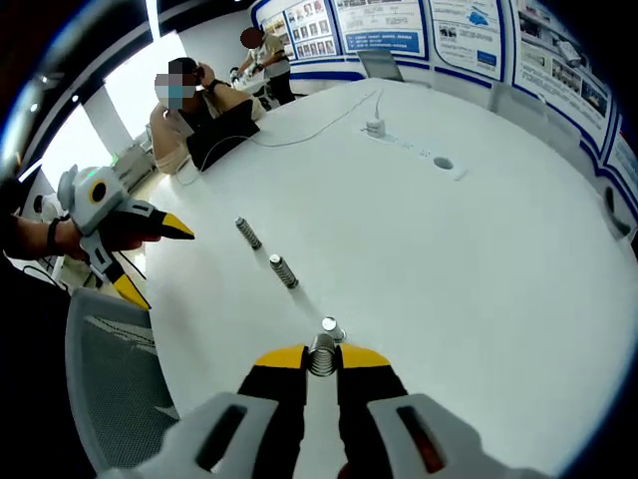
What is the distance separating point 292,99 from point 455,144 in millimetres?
2481

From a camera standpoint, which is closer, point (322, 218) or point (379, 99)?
point (322, 218)

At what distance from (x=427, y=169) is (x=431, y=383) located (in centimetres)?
33.5

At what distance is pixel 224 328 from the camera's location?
0.230m

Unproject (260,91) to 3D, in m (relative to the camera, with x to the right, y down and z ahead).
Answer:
(-0.663, -1.654, 1.702)

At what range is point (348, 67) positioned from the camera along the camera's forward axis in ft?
6.433

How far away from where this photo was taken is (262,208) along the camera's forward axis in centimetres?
34.2

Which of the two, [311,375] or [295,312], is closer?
[311,375]

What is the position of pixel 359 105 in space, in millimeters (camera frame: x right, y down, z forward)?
(117, -459, 559)

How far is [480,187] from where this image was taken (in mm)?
283

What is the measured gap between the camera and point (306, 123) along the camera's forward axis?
52.7 centimetres

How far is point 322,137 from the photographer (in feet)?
1.487

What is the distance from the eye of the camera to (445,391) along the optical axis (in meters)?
0.146

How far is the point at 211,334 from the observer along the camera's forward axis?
22.7cm

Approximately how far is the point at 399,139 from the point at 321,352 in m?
0.448

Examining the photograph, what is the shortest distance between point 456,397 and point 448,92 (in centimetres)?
224.1

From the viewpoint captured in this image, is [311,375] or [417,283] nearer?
[311,375]

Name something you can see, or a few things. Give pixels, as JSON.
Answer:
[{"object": "spring", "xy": [321, 354]}]
